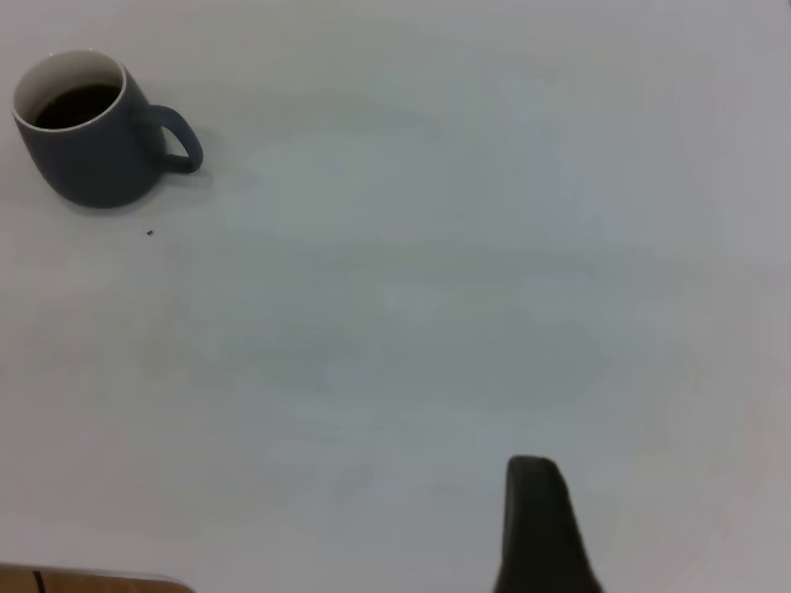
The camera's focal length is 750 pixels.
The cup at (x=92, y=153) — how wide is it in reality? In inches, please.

about 3.6 inches

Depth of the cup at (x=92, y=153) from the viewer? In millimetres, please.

about 534 millimetres

